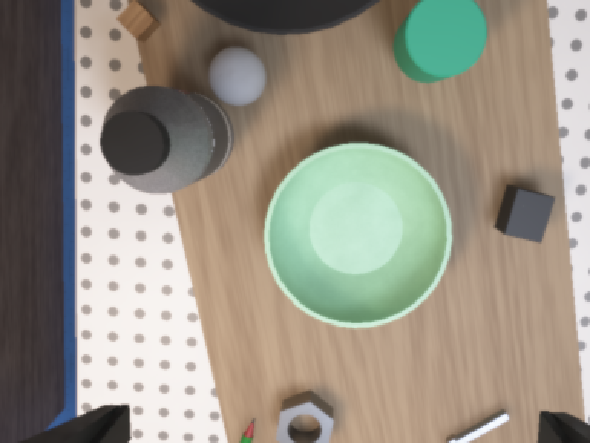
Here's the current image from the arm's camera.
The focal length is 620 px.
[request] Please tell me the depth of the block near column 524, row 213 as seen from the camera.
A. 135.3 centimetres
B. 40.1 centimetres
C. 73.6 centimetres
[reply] B.
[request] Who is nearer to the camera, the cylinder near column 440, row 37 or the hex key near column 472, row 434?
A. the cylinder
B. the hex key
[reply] A.
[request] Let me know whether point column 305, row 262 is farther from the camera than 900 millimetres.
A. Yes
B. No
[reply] B.
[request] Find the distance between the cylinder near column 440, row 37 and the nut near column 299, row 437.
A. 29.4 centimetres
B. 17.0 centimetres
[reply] A.
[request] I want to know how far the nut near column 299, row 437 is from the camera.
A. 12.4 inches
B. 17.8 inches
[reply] B.
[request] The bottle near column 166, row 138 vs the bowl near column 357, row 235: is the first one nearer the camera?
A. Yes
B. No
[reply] A.
